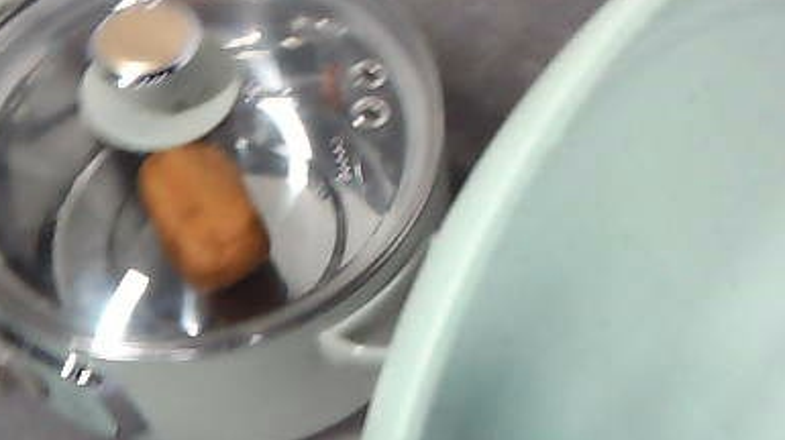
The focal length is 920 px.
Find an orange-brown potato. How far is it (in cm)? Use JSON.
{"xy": [208, 227], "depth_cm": 45.1}
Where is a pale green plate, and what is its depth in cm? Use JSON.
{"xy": [675, 438], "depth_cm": 16.4}
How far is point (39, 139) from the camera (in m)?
0.477
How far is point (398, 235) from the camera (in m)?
0.396
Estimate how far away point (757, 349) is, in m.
0.167
